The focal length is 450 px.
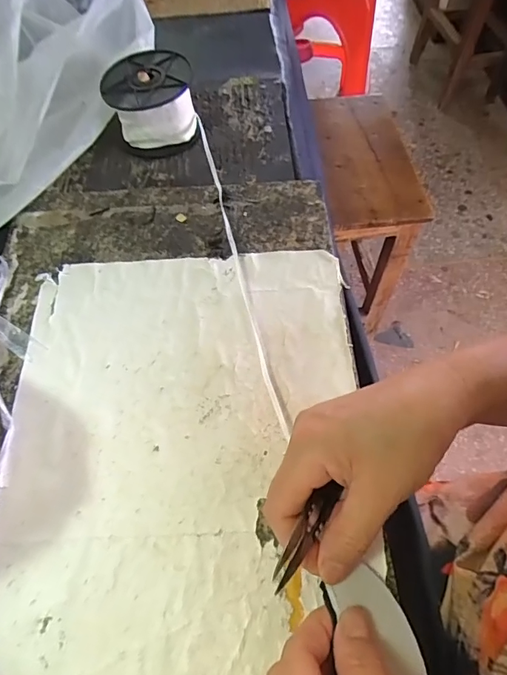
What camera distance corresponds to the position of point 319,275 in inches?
15.29

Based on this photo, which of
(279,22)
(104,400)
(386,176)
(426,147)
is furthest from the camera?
(426,147)

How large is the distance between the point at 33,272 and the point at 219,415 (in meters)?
0.213

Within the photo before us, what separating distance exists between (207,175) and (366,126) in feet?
1.812

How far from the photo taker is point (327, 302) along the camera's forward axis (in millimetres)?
374

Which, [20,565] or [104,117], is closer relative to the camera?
[20,565]

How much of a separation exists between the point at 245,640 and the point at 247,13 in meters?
0.733

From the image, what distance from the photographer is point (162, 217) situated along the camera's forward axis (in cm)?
42.2

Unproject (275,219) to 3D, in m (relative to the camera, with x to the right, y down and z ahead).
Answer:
(0.021, -0.111, 0.421)

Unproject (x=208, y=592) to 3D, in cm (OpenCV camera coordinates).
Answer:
(-2.8, 15.6, 27.3)

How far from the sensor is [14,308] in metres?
0.374

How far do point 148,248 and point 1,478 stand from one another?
0.711ft

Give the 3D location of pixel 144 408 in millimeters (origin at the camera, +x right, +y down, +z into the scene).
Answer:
(-81, 52, 331)

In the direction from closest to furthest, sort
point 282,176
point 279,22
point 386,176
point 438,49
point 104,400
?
1. point 104,400
2. point 282,176
3. point 279,22
4. point 386,176
5. point 438,49

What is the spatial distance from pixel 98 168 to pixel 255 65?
275 millimetres

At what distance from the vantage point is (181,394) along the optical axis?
0.335 m

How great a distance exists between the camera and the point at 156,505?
0.298 m

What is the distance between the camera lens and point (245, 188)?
0.443 meters

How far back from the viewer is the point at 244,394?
334 millimetres

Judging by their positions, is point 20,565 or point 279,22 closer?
point 20,565

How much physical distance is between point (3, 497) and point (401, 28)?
2.422 metres

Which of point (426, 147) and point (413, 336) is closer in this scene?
point (413, 336)

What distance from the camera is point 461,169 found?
1.532 meters
